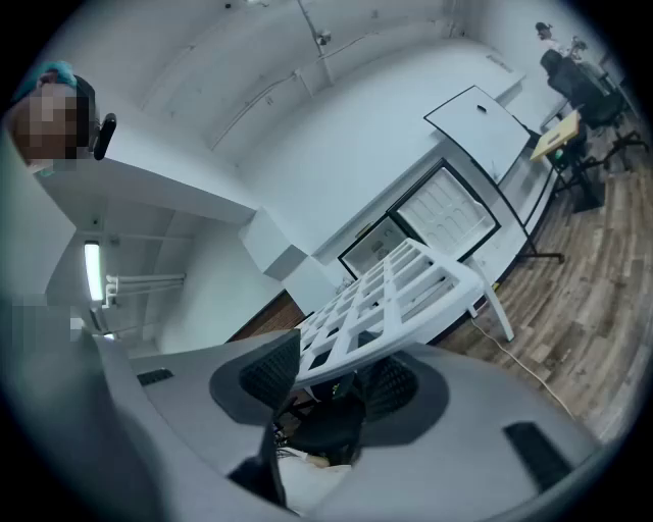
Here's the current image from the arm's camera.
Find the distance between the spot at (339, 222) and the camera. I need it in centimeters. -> 128.5 cm.
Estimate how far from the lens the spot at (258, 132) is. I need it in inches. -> 54.7 in.
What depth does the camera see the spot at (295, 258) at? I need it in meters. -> 1.317 m.
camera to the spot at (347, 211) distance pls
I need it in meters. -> 1.263 m.
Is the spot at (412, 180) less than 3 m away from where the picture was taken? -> Yes.
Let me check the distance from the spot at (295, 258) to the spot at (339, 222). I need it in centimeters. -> 48.6 cm.
